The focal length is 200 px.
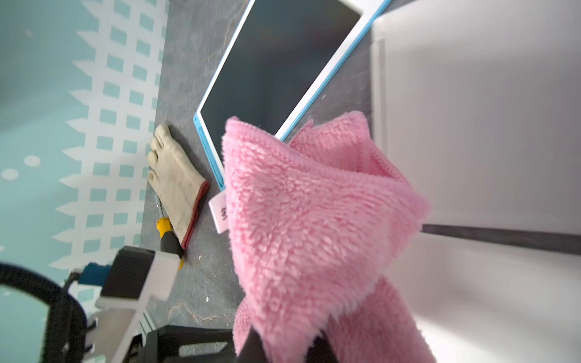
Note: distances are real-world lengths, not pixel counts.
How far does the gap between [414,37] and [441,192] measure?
10.7 centimetres

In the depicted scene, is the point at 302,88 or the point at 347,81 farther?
the point at 302,88

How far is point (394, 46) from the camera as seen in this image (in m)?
0.16

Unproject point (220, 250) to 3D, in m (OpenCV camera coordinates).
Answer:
(-0.096, 0.100, 0.298)

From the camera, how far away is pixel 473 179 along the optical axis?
0.413 feet

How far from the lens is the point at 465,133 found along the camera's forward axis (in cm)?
12.9

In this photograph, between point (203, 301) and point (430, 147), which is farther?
point (203, 301)

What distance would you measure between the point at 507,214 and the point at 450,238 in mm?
31

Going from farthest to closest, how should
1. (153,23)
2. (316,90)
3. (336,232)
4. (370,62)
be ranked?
(153,23)
(316,90)
(370,62)
(336,232)

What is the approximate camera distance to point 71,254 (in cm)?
47.5

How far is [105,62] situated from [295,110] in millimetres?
525

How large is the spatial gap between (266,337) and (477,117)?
6.38 inches

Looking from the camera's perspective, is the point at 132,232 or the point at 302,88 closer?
the point at 302,88

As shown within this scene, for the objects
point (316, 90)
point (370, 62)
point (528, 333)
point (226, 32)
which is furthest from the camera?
point (226, 32)

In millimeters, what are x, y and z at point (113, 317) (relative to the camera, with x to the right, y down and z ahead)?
(-126, 95, 148)

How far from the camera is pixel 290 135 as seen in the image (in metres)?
0.22

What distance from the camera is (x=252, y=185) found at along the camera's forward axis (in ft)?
0.27

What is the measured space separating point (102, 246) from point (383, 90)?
0.69 m

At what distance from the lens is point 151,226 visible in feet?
1.67

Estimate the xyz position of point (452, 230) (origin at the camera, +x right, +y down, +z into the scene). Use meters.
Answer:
(0.107, 0.032, 0.131)

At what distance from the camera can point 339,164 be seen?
96 millimetres

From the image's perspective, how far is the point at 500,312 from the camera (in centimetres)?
11.6

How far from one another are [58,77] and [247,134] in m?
0.59
